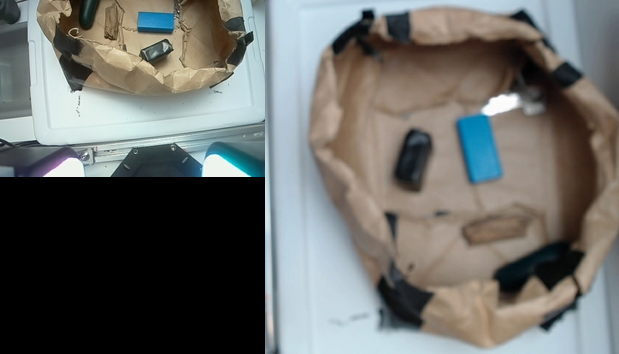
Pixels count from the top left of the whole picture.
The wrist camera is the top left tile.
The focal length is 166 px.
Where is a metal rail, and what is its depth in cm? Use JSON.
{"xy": [195, 139], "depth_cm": 28.3}
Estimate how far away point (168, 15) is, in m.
0.28
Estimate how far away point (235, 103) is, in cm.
28.4
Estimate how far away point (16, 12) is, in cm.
30.2
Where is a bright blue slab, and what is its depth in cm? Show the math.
Pixel: (156, 21)
Edge pixels: (137, 22), (174, 23)
Size in the image = sqrt((174 - 137)^2 + (23 - 22)^2) = 37 px
Actual size: about 6.2 cm
Distance = focal length * actual size / size in the image = 166 * 6.2 / 37 = 27.8 cm
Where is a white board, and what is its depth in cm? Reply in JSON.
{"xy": [145, 117], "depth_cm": 28.5}
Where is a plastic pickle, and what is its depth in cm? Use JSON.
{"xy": [89, 6], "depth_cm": 27.6}
